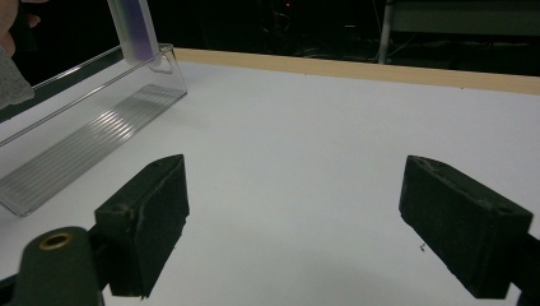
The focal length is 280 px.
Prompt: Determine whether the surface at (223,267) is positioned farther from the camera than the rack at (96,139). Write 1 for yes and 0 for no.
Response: 0

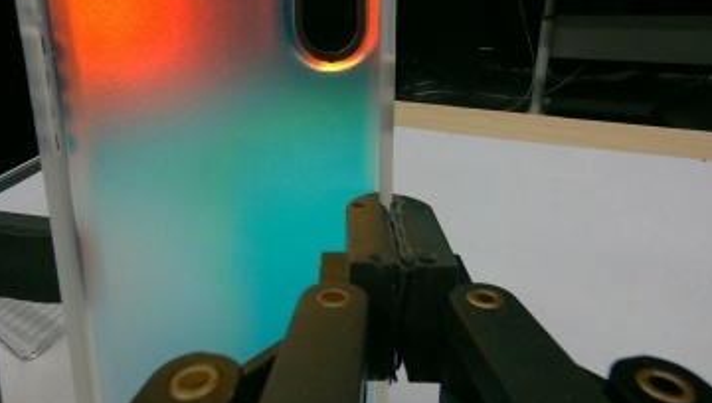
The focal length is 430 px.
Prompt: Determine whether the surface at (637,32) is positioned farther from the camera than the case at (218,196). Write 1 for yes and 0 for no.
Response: 1

